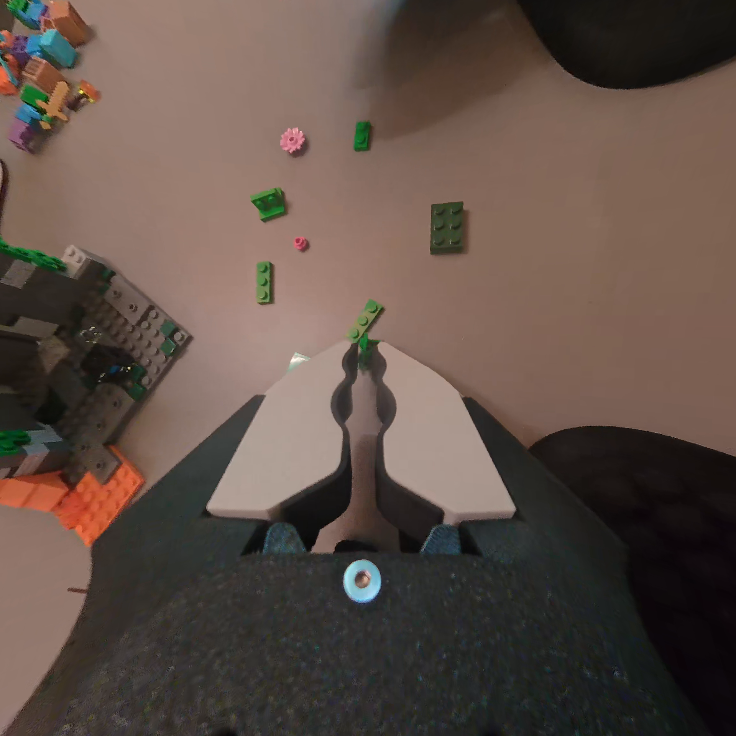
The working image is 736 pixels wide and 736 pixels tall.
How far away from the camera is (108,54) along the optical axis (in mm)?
232

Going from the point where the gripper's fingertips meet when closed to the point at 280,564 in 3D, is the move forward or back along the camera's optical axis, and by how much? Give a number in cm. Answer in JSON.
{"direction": "back", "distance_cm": 9.3}

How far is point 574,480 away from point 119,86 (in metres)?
0.377

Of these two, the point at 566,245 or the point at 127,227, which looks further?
the point at 127,227

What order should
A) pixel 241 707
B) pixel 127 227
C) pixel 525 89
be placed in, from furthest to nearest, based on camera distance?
1. pixel 127 227
2. pixel 525 89
3. pixel 241 707

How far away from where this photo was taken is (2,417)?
17.5 centimetres

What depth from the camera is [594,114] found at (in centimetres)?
15.4

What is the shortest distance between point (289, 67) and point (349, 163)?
84mm

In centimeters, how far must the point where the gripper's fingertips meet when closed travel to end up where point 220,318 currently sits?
9.7

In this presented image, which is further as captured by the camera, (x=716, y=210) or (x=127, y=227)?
(x=127, y=227)

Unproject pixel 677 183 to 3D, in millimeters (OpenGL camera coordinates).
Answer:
(142, 85, -142)

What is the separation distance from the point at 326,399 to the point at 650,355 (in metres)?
0.144

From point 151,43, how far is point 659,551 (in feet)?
1.360

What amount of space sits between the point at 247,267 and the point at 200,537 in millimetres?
161

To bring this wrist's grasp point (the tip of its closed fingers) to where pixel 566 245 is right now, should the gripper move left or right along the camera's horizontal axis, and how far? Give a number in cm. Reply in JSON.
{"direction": "right", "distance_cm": 9.7}

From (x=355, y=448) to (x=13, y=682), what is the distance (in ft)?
0.798

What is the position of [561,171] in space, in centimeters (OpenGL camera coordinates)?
(9.6, 9.8, -15.3)

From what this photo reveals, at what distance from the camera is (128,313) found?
18.8cm

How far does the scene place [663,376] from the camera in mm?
133

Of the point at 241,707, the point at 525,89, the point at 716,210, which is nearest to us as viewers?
the point at 241,707

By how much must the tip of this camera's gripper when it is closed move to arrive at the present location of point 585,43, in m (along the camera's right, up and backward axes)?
(0.106, 0.146, -0.004)

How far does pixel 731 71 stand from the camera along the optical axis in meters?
0.143

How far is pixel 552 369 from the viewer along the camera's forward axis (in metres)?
0.143

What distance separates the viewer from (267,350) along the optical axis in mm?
175

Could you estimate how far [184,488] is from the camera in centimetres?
6.6

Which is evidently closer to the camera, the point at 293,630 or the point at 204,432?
the point at 293,630

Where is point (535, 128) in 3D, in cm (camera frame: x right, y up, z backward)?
(8.6, 12.3, -15.9)
